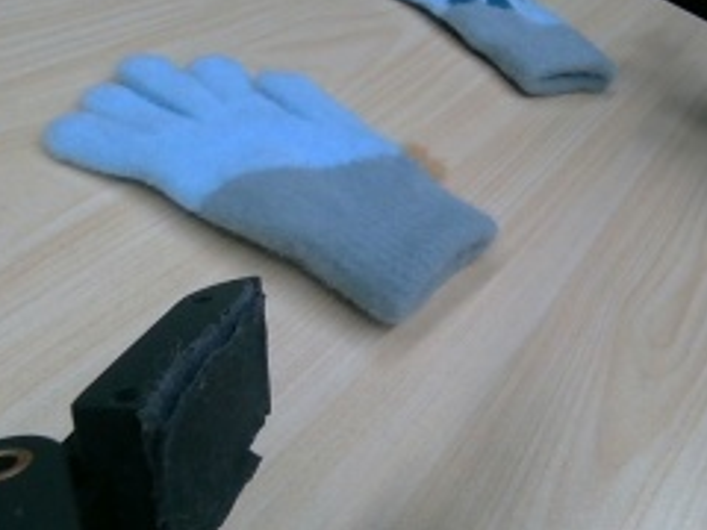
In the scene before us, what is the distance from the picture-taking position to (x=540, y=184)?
0.240 meters

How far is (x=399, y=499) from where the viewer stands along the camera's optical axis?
0.481 feet

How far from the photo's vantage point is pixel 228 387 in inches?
3.33

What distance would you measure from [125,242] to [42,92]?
73 mm

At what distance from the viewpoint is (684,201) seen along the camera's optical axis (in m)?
0.250

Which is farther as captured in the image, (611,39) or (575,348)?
(611,39)

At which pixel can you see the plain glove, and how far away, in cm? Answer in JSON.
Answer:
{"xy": [257, 169], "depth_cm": 19.8}

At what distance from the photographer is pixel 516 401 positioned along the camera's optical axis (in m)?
0.170

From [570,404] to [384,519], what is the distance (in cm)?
6.3

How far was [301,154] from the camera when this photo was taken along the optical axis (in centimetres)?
20.6

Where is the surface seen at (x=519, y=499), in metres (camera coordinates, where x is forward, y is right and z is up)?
(0.150, 0.040, -0.057)

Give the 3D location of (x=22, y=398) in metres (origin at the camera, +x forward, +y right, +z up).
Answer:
(0.151, -0.072, -0.030)

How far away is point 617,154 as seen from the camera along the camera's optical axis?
265 millimetres

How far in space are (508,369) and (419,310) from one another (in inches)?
1.21

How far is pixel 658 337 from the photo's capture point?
0.640ft

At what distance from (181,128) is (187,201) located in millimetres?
30

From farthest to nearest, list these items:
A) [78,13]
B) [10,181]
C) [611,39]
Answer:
[611,39], [78,13], [10,181]

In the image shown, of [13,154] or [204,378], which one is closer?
[204,378]
